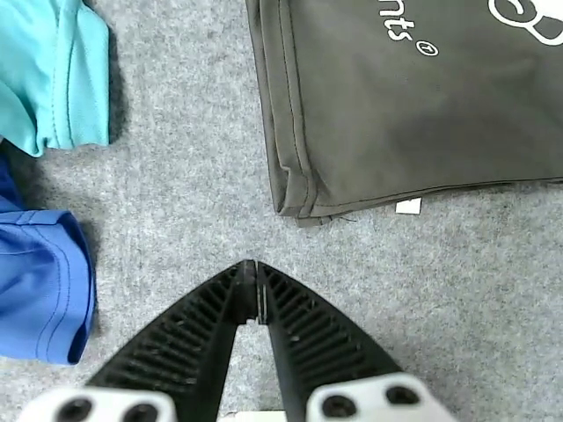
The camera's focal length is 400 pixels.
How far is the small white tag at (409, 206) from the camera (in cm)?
21.7
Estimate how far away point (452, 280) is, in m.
0.24
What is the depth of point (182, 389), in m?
0.08
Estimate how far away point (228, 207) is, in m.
0.23
